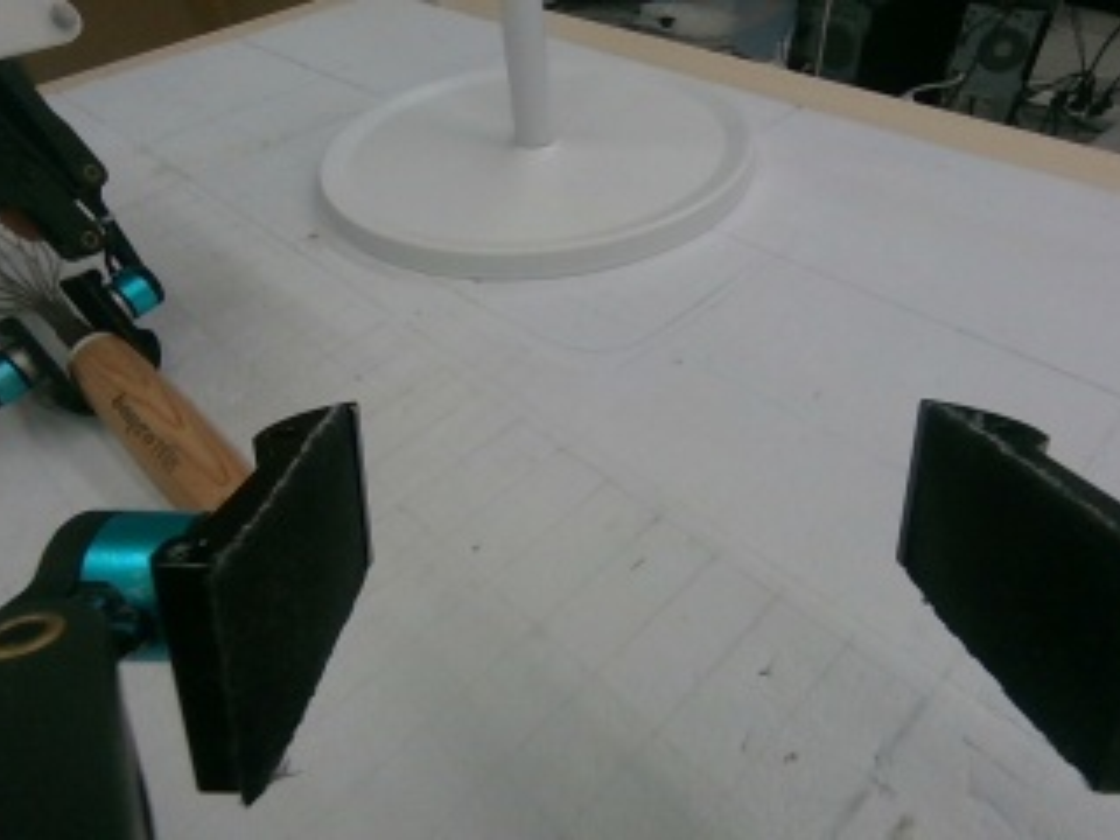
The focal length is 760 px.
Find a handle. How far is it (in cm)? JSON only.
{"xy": [152, 428], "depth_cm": 22.9}
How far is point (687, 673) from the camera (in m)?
0.180
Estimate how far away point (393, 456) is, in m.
0.238
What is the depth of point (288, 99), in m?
0.464
